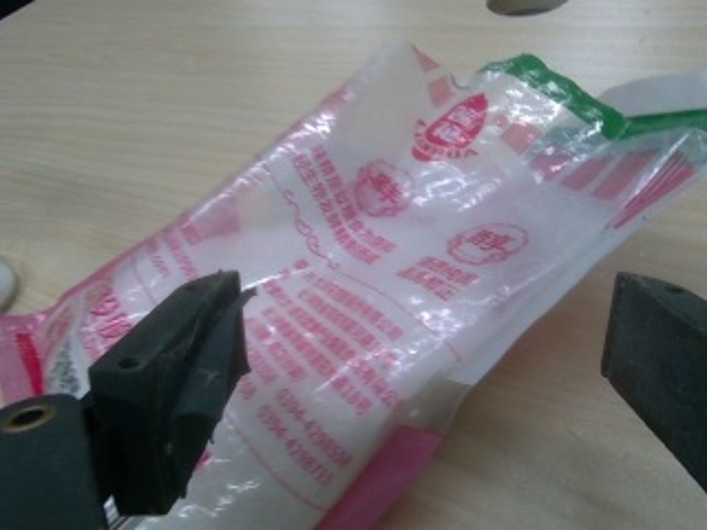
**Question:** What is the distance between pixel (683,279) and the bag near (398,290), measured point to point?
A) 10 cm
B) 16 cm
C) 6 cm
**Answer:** A)

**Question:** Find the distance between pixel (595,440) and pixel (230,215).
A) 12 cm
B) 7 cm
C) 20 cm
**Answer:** A)

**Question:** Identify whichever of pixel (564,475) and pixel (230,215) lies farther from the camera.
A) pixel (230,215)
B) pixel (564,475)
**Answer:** A)

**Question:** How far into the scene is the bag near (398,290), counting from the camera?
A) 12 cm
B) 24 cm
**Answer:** A)

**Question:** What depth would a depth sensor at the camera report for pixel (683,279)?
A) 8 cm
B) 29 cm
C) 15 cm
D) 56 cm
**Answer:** C)

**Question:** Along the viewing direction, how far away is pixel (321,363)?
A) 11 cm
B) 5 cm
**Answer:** A)

